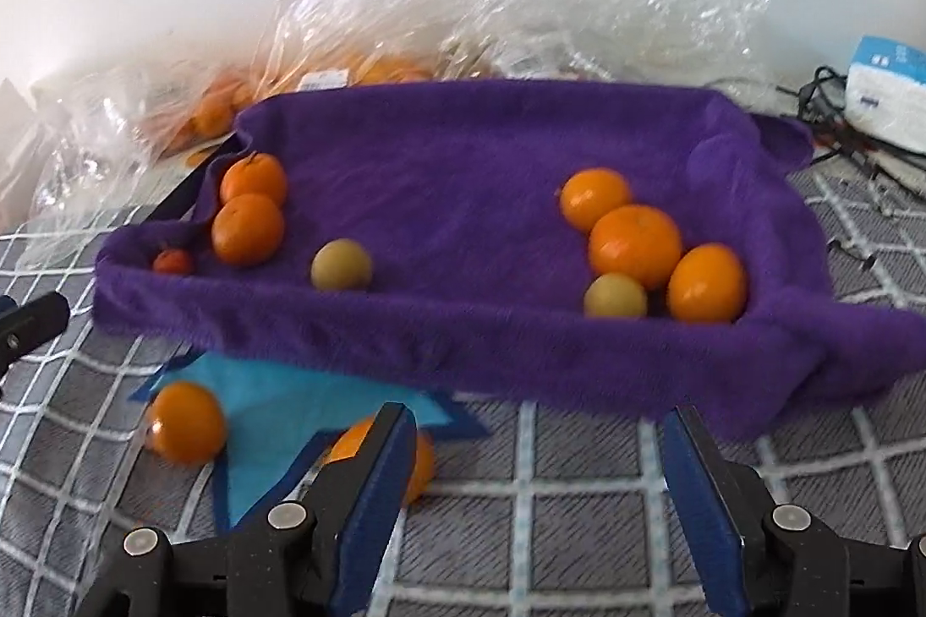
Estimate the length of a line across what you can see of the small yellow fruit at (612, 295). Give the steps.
Real size ≈ 2.4 cm
Endpoints: (584, 295), (646, 295)
Size in pixels = 646 - 584 = 62 px
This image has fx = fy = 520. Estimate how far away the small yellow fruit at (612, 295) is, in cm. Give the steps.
Distance from the camera = focal length * real size / size in pixels = 520 * 2.4 / 62 = 20.1 cm
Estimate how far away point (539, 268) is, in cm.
23.7
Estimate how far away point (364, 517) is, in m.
0.076
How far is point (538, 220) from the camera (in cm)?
26.1
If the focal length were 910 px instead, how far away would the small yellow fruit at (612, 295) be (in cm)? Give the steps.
Distance from the camera = focal length * real size / size in pixels = 910 * 2.4 / 62 = 35.2 cm
